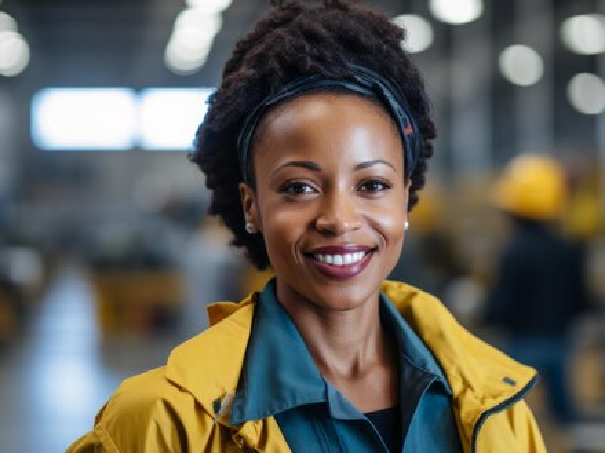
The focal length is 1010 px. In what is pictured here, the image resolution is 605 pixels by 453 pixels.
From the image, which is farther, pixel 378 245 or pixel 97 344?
pixel 97 344

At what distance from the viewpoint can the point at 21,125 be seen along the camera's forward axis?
32.6 meters

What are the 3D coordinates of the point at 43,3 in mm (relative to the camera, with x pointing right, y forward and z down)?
(-5550, 21815, -4787)

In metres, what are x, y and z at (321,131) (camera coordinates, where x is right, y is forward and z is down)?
(0.03, 1.55, -0.15)

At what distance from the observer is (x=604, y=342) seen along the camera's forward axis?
8.00 metres

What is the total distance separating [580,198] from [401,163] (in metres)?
12.1

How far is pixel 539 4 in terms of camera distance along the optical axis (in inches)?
736

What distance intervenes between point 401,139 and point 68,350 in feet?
36.8

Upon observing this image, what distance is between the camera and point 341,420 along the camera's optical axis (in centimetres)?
156

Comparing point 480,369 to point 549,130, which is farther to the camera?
point 549,130

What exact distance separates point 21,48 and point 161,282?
1263 cm

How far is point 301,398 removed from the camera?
1532mm

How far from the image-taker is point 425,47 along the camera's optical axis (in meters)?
21.1

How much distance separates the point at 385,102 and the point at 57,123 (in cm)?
2186

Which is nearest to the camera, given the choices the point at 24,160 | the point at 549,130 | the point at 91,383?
the point at 91,383

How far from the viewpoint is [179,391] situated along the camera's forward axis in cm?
146

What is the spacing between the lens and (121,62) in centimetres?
3189

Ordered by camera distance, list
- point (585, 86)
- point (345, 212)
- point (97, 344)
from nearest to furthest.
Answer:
point (345, 212) < point (97, 344) < point (585, 86)

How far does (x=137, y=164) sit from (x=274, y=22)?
35.3 m

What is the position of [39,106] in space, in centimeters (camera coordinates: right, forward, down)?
(-582, 2252, -265)

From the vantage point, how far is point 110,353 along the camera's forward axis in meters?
12.0

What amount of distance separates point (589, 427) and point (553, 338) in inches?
27.5

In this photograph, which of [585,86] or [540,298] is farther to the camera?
[585,86]
